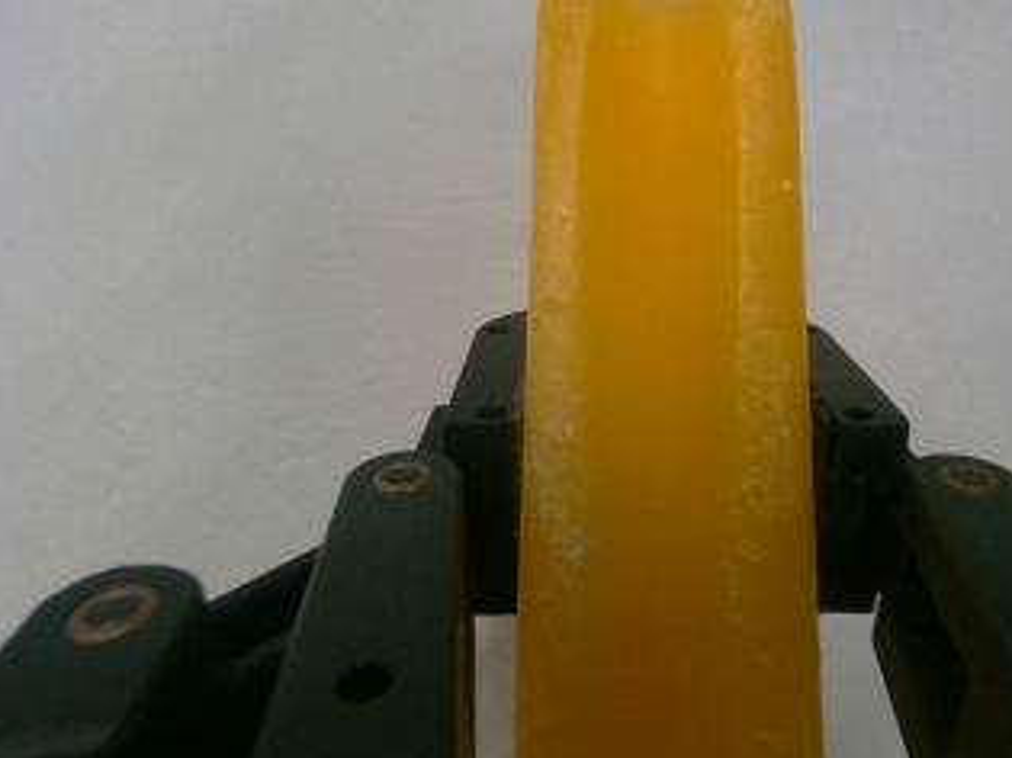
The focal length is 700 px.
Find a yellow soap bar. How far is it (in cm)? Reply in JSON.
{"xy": [669, 602], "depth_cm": 7.3}
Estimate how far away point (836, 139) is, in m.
0.154
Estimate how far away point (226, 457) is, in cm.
13.4
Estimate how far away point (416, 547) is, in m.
0.065
